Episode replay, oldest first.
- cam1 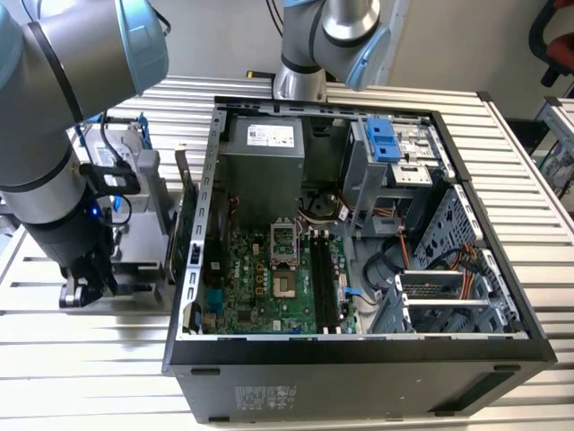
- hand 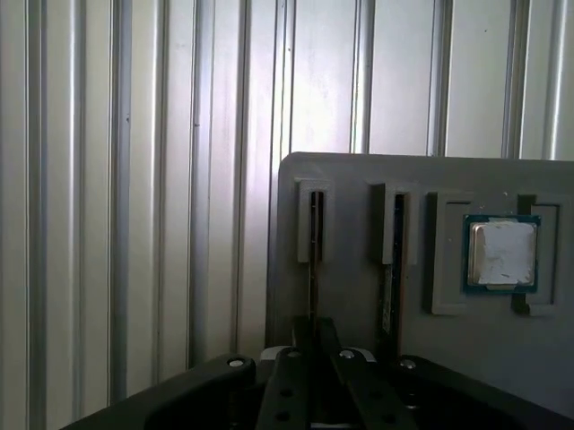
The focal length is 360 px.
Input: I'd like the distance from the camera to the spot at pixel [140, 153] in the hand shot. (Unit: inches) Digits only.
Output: 6.8
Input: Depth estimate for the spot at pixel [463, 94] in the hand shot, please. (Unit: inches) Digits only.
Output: 7.0
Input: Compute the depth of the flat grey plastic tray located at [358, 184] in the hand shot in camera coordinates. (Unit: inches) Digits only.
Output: 6.6
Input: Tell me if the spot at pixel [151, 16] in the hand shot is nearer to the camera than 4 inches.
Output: Nope
